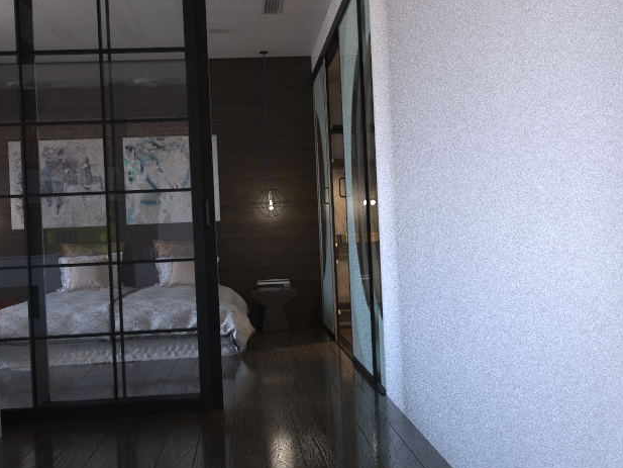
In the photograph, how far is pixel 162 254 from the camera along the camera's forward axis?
479 cm

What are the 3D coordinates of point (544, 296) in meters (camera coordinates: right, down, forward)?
(0.60, 0.16, 2.27)

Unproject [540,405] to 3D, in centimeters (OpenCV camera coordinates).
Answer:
(60, 45, 234)

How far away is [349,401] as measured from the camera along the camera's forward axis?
487 cm

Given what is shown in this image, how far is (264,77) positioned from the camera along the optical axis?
29.7ft

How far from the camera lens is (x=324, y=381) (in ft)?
18.3

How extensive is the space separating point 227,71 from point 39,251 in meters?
4.65

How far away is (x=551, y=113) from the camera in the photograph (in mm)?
2160

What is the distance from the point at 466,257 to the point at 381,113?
1.87 metres

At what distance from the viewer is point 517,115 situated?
7.97 ft

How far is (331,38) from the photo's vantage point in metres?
6.93

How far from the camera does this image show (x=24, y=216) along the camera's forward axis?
187 inches

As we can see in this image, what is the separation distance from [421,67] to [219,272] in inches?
221

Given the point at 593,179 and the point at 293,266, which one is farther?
the point at 293,266

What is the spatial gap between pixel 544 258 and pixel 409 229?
185cm

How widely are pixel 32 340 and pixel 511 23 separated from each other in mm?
3243

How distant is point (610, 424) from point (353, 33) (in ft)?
13.5

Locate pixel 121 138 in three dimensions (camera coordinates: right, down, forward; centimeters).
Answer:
(-101, -50, 478)

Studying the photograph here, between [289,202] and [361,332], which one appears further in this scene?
[289,202]

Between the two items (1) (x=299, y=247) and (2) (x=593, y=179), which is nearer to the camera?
(2) (x=593, y=179)

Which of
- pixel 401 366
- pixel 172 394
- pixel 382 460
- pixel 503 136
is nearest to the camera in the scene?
pixel 503 136

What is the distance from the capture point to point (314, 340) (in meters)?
7.80

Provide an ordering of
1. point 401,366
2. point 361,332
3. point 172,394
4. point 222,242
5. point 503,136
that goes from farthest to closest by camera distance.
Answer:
point 222,242, point 361,332, point 172,394, point 401,366, point 503,136
